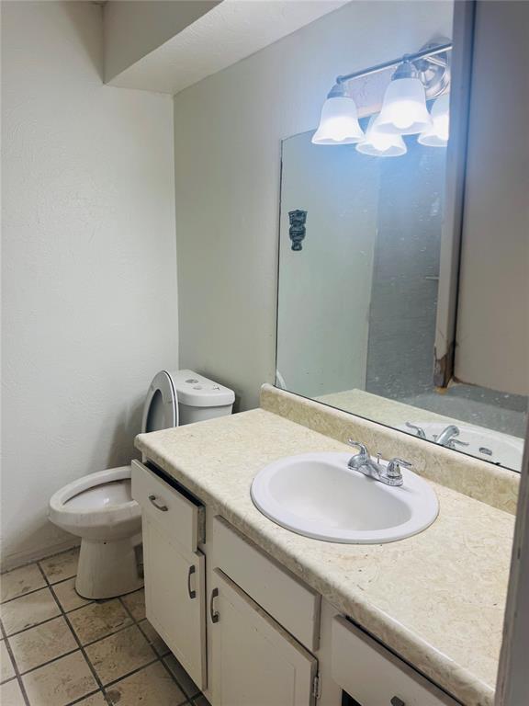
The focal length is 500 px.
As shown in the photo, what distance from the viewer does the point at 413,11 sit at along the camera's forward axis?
4.12 feet

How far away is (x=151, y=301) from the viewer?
2373 mm

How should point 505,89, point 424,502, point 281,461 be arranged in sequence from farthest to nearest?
point 281,461 > point 424,502 > point 505,89

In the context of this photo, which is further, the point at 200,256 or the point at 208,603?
the point at 200,256

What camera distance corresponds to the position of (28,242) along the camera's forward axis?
203 cm

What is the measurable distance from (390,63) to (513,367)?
1.15 metres

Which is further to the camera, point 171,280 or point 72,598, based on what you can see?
point 171,280

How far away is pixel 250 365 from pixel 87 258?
2.85 ft

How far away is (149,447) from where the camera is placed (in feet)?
4.86

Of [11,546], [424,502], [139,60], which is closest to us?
[424,502]

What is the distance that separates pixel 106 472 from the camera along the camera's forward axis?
85.5 inches

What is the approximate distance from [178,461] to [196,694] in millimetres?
823

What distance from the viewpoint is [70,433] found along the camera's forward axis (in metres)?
2.27

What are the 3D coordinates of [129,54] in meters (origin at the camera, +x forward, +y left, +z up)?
(1.89, 0.51, 1.13)

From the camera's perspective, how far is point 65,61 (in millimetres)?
2000

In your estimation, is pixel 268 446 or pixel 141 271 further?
pixel 141 271

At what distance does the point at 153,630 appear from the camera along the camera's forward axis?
1852mm

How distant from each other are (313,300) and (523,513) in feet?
4.28

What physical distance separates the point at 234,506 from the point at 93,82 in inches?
73.1

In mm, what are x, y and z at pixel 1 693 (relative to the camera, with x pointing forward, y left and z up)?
(1579, 832, -1076)

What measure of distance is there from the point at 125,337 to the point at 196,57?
3.94 feet

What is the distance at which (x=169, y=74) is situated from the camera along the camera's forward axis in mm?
1985

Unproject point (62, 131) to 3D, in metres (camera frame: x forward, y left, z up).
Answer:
(2.03, 0.82, 0.90)
